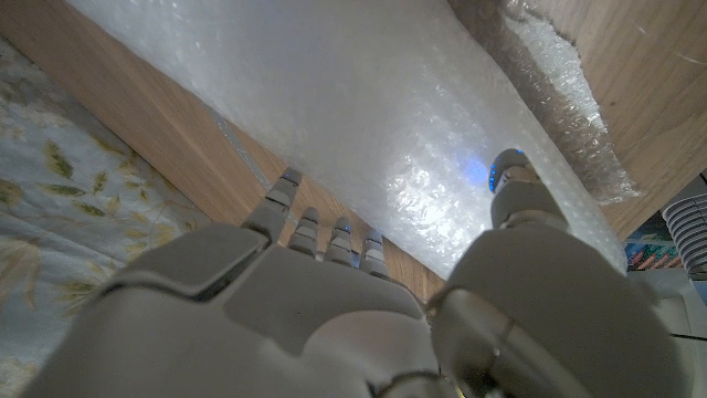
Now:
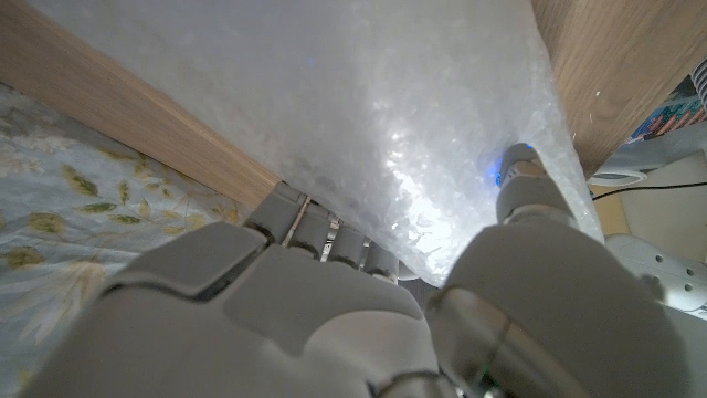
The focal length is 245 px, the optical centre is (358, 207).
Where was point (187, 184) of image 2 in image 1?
[168, 191]
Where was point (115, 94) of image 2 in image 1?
[125, 93]
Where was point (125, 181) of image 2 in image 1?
[105, 173]
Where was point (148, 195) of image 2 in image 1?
[124, 192]
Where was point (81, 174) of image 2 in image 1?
[62, 153]
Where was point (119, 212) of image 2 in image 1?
[85, 201]
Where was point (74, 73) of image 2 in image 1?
[93, 65]
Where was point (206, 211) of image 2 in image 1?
[177, 223]
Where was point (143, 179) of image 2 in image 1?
[124, 175]
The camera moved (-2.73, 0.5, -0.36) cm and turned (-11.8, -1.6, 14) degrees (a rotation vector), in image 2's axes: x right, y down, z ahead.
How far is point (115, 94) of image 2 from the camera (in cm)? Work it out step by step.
In image 1: (125, 93)
Lens distortion: small, but non-square pixels can throw off triangulation
Estimated depth ≈ 31.6 cm
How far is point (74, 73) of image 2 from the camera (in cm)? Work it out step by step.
In image 1: (93, 65)
Lens distortion: small, but non-square pixels can throw off triangulation
Estimated depth ≈ 29.1 cm
